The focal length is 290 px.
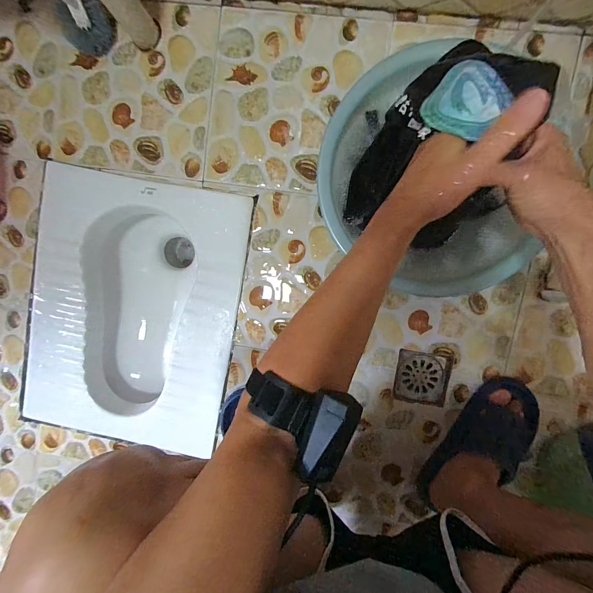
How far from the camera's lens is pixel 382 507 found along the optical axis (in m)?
0.575

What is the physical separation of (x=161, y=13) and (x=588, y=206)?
2.312ft

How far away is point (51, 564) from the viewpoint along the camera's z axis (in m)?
0.186

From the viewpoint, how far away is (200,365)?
58.2 cm

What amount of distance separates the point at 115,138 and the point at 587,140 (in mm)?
800

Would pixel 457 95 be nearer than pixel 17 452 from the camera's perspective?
Yes

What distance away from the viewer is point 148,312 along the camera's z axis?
2.364 feet

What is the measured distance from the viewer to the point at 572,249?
10.49 inches

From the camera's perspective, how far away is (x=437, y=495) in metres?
0.516

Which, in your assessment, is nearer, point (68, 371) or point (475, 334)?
point (475, 334)

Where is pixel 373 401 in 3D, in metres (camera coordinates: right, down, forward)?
(0.147, 0.201, 0.562)

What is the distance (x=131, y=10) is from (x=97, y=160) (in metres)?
0.245

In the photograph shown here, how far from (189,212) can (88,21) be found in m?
0.354

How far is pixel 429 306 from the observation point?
52.9 centimetres

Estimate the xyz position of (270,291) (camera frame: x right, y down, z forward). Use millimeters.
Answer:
(-50, -9, 557)

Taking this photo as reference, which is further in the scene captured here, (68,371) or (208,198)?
(68,371)

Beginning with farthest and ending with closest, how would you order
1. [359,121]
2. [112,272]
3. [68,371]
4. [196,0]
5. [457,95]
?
[112,272]
[68,371]
[196,0]
[359,121]
[457,95]

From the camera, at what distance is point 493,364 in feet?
1.759

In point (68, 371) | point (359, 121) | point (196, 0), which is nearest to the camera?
point (359, 121)

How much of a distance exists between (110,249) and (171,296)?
0.580ft

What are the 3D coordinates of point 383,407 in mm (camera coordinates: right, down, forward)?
(167, 213, 562)

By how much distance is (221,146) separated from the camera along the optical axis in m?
0.535

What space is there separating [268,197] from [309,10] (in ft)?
1.053
